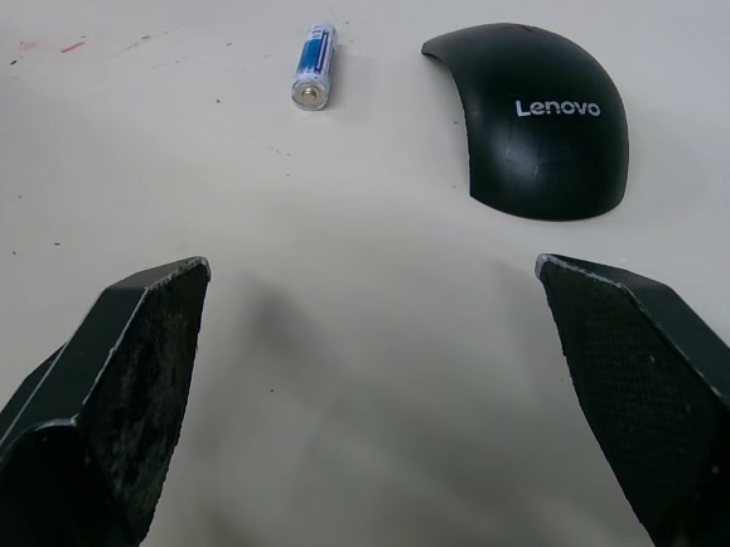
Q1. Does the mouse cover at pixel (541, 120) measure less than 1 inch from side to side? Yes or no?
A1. no

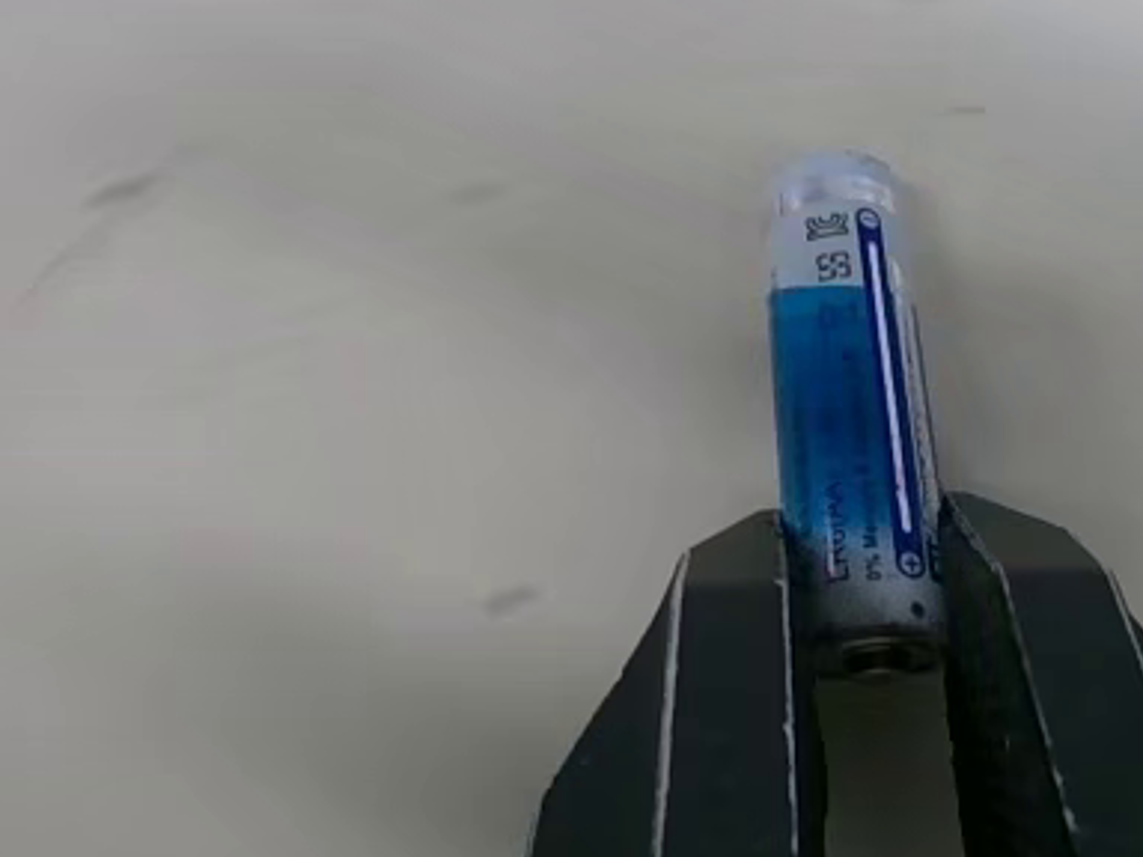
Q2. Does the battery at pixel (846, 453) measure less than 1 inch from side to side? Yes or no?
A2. yes

